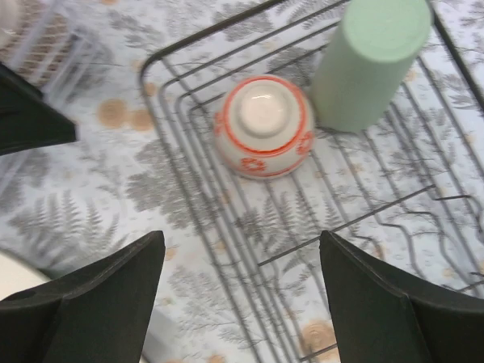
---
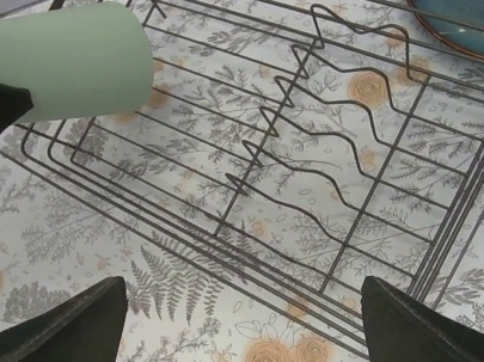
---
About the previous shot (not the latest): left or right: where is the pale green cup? right
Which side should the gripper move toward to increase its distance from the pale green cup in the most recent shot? right
